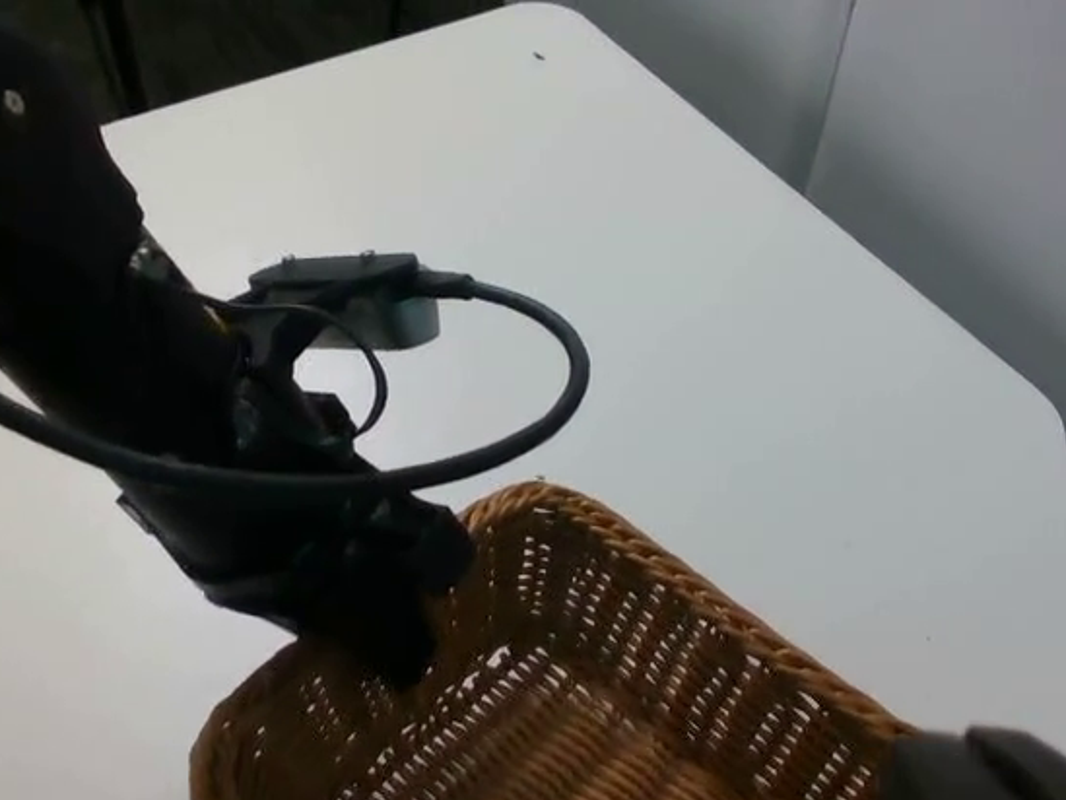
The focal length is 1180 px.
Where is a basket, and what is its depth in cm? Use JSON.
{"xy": [616, 752], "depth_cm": 48.3}
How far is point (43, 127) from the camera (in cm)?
28.9
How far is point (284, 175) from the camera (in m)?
0.728
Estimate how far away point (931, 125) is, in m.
0.715
